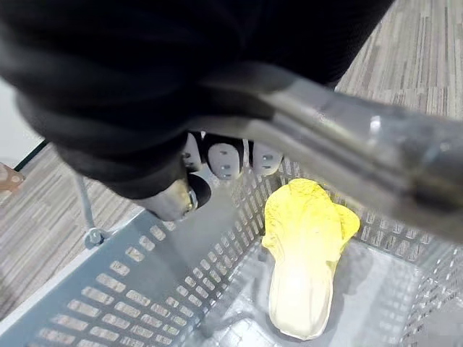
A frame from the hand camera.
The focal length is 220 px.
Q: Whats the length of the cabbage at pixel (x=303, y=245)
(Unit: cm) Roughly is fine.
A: That's around 17 cm.
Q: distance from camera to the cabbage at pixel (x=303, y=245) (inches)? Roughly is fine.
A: 10 in.
